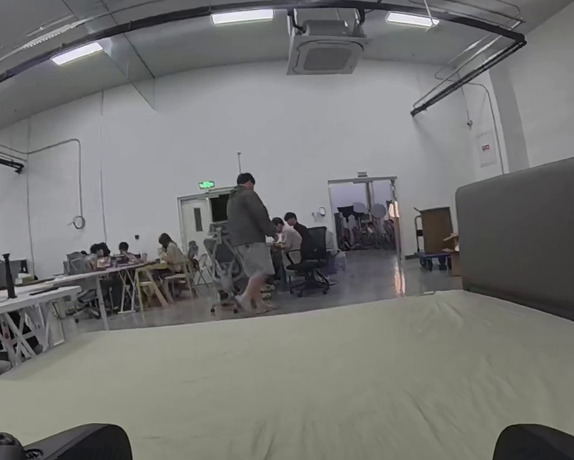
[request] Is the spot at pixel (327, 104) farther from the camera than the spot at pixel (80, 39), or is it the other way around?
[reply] The spot at pixel (327, 104)
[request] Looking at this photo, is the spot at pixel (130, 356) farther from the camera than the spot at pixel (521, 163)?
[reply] No
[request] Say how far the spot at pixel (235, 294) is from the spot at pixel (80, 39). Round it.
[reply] Around 4.0 meters
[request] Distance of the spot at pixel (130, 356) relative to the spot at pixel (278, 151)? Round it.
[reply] Around 6.6 meters
